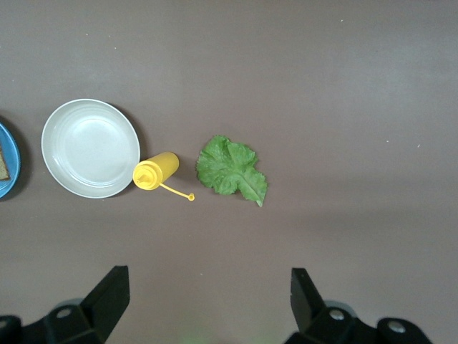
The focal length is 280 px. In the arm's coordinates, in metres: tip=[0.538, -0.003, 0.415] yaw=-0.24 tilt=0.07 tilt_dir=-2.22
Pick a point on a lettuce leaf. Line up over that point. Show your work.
Lettuce leaf: at (226, 163)
Where the gripper would land: (228, 167)
Error right in the picture: about -0.004 m
Error up in the picture: about 0.008 m
Picture right, in the arm's axes = (cos(yaw), sin(yaw)) = (cos(-0.24), sin(-0.24)) = (0.971, -0.238)
Picture up, in the arm's axes = (-sin(yaw), cos(yaw)) = (0.238, 0.971)
Move = error right * picture right + error up * picture up = -0.004 * (0.971, -0.238) + 0.008 * (0.238, 0.971) = (-0.002, 0.009) m
Goal = tip + move = (0.538, -0.003) + (-0.002, 0.009) = (0.536, 0.006) m
Distance to move = sqrt((-0.002)^2 + 0.009^2) = 0.009 m
Lined up to begin with (within 0.02 m)? 0.009 < 0.02, so yes
